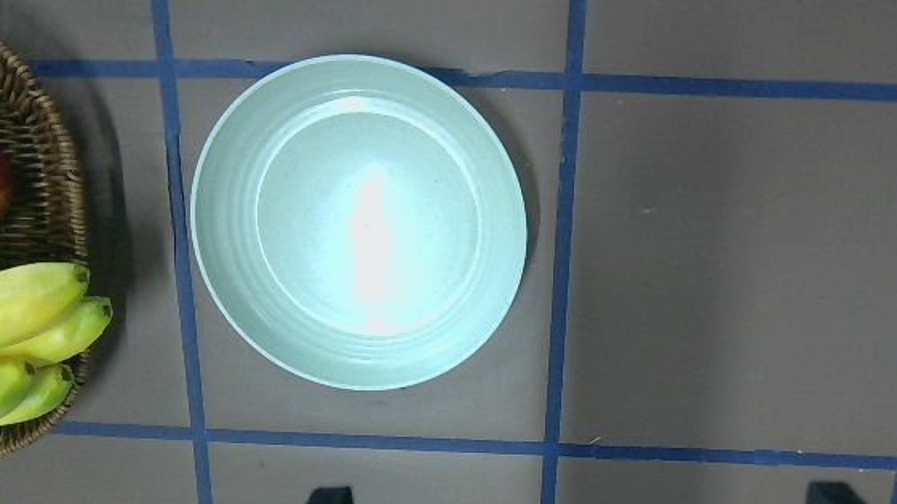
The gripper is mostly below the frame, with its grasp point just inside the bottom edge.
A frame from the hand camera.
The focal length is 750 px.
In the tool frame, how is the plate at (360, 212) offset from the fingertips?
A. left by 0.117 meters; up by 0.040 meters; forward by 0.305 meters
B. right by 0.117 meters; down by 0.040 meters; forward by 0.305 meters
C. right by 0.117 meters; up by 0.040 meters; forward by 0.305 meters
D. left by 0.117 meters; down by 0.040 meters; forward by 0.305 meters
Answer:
A
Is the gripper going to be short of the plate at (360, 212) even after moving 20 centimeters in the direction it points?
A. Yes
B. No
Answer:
A
